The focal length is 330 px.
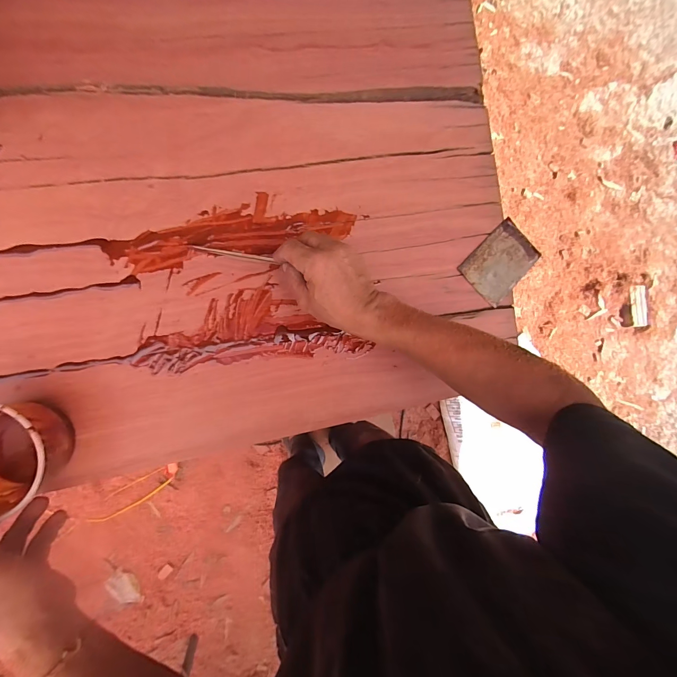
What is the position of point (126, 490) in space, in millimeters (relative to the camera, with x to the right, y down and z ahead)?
(-789, 566, 1234)

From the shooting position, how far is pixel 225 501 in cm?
129.8

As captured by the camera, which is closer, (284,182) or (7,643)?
(7,643)

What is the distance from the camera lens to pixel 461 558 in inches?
10.06

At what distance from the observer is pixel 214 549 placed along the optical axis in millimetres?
1292

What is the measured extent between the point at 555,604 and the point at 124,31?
0.713 metres

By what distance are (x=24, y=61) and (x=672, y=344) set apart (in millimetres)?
2581

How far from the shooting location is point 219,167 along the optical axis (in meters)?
0.424

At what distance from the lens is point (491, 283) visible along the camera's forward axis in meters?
0.471

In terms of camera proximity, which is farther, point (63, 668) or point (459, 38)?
point (459, 38)

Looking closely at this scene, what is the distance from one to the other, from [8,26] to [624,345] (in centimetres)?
227.0

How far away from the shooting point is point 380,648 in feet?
0.722

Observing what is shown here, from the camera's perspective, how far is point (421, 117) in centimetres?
46.9

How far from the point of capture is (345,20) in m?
0.455

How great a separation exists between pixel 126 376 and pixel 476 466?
131.6cm

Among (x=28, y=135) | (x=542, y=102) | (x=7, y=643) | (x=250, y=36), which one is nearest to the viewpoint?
(x=7, y=643)

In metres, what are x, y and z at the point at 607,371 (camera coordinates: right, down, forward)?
(1.346, 0.166, 1.656)

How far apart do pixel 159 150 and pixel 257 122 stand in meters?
0.127

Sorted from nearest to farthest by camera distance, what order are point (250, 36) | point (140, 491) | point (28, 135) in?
point (28, 135)
point (250, 36)
point (140, 491)

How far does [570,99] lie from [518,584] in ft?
7.834

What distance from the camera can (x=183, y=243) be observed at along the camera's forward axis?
1.338ft

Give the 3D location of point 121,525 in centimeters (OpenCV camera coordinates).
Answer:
(-80.8, 69.7, 123.5)

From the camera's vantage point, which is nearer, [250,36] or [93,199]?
[93,199]
